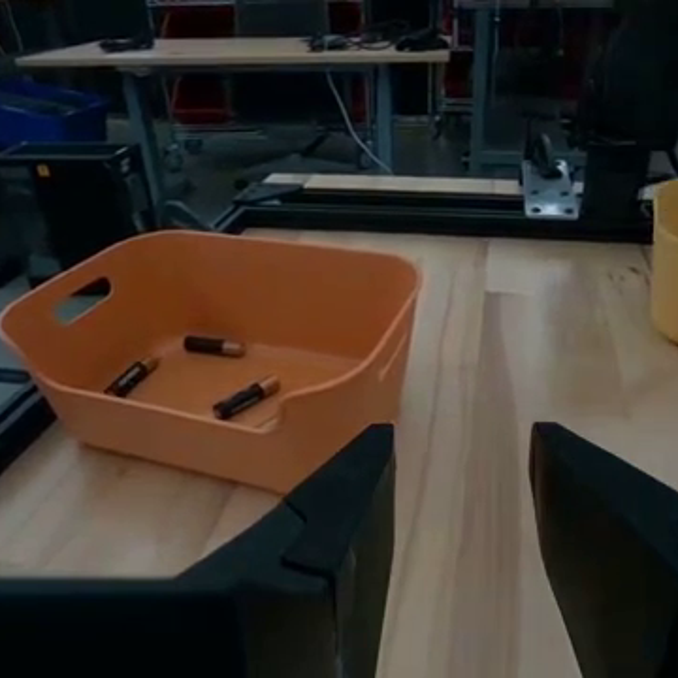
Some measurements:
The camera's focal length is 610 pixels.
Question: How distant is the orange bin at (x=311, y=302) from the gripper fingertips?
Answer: 287 mm.

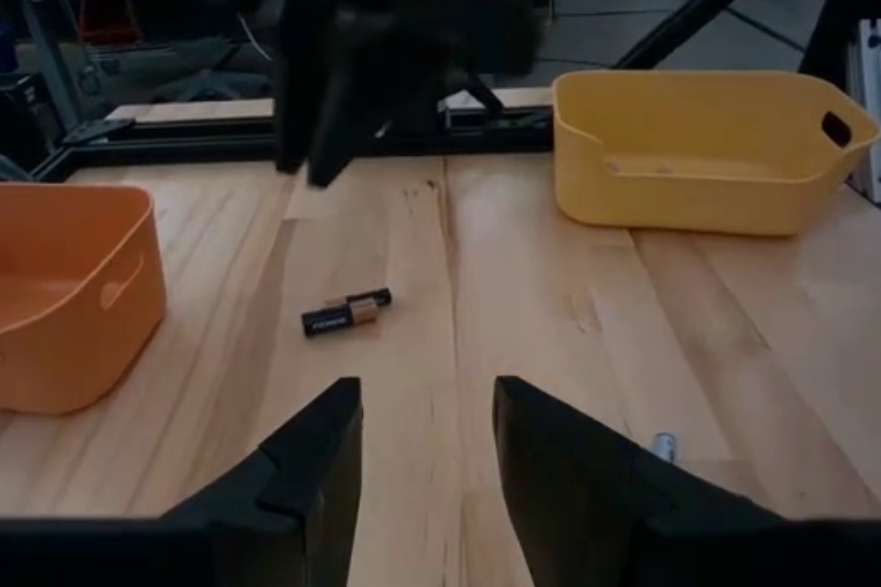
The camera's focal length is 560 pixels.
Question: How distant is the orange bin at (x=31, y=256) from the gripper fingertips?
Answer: 396 mm.

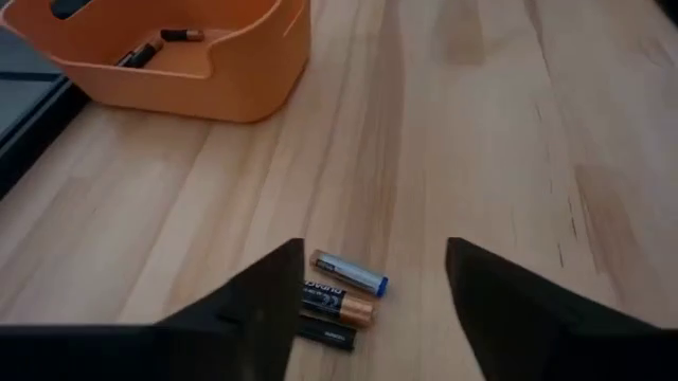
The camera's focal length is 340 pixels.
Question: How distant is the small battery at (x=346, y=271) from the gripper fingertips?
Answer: 74 mm.

